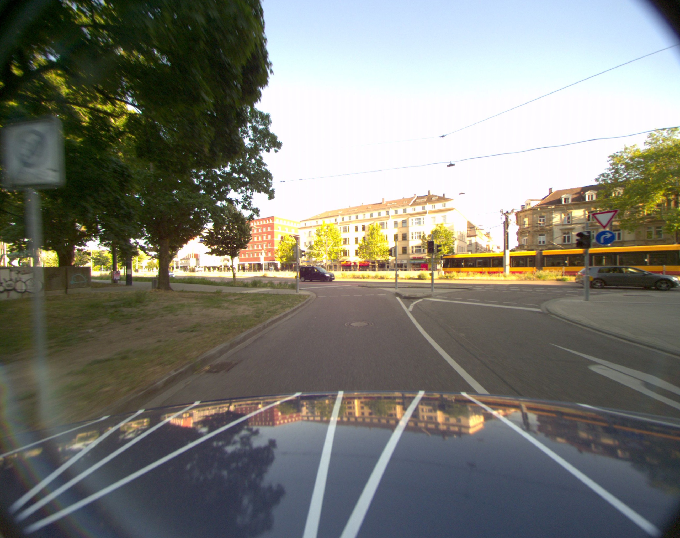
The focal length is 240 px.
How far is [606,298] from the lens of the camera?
11.8 meters

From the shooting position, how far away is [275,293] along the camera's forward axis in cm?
1573

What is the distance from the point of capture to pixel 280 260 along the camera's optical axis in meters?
71.7

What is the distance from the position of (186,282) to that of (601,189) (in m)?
71.2

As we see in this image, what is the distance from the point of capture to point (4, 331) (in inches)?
222

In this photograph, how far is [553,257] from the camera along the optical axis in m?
30.0

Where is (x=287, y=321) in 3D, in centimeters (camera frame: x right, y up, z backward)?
(-176, -162, -782)

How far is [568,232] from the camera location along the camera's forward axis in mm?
47862

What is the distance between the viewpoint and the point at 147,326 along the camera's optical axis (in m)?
6.57

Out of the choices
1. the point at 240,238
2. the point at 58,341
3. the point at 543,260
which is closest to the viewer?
the point at 58,341

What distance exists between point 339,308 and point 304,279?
18008mm

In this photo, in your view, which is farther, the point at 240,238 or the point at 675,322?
the point at 240,238

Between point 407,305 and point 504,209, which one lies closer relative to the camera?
point 407,305

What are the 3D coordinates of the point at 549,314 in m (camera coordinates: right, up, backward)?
(7.38, -1.53, -8.49)

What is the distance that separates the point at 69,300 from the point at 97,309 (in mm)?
4639

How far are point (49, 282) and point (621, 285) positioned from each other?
101 feet

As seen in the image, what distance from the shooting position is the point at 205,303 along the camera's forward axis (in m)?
10.7

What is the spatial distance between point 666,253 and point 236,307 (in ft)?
132

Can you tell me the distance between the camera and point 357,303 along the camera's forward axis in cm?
1130

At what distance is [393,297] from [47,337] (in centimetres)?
1222

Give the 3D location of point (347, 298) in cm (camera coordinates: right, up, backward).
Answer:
(33, -148, -1321)

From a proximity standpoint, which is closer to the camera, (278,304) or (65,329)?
(65,329)

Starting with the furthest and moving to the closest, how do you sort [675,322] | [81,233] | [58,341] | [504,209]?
[504,209] → [675,322] → [81,233] → [58,341]
